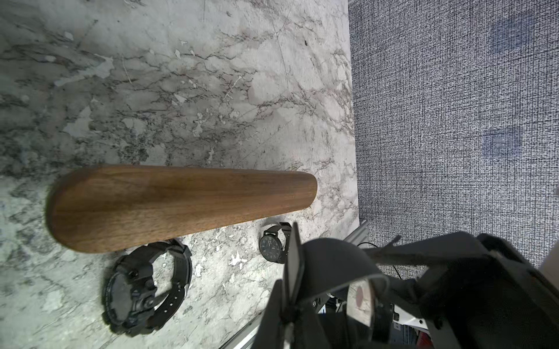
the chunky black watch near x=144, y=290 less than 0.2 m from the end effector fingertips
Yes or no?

yes

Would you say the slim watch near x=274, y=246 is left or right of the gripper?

left

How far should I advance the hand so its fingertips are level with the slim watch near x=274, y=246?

around 155 mm

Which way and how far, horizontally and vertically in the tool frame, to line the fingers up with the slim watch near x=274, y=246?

left: 16 mm and down: 129 mm

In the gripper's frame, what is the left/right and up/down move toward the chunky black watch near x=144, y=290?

left: 109 mm and down: 53 mm

